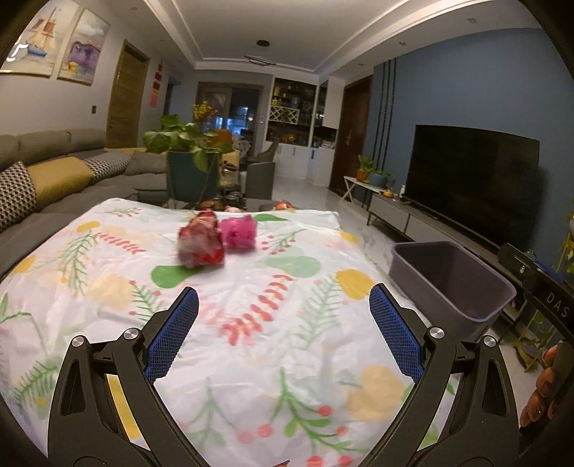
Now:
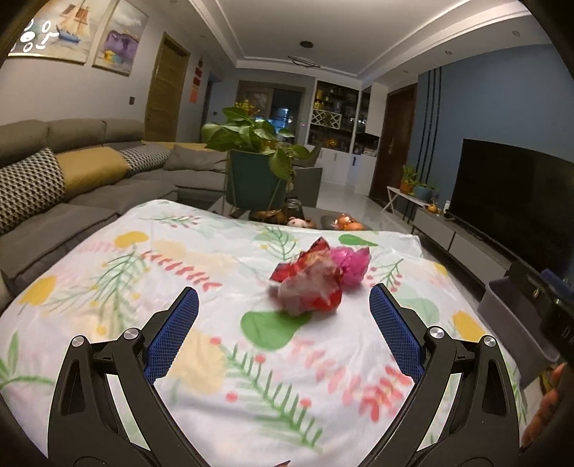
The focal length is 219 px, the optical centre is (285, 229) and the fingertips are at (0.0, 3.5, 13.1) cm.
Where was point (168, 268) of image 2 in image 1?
[111, 242]
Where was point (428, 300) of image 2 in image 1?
[312, 258]
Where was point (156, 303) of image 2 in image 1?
[99, 262]
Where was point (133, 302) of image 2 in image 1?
[85, 261]
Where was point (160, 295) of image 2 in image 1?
[102, 257]
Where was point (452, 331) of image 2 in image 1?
[331, 282]
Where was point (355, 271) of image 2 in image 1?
[242, 235]
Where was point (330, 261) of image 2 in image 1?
[210, 224]
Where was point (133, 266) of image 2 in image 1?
[88, 242]
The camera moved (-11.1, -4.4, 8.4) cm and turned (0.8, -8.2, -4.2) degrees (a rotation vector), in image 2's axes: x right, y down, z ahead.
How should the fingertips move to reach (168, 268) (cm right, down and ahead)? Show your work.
In image 1: (111, 242)
Lens distortion: too large to triangulate
Depth ≈ 24.9 cm
Right of the camera ≈ -15.0 cm
Down from the camera ≈ 5.0 cm
From the fingertips = (right, down, depth) − fingertips = (-15.0, 5.0, 24.9) − (0.0, 3.5, 13.1) = (-15.0, 1.5, 11.8) cm
Would the fingertips close on that exact spot? no
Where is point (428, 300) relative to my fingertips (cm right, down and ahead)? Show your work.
In image 1: (312, 258)
Lens distortion: too large to triangulate
Depth ≈ 24.6 cm
Right of the camera ≈ 20.0 cm
Down from the camera ≈ 9.8 cm
From the fingertips = (right, down, depth) − fingertips = (20.0, 9.8, 24.6) − (0.0, 3.5, 13.1) = (20.0, 6.3, 11.5) cm
Would the fingertips close on that exact spot? no
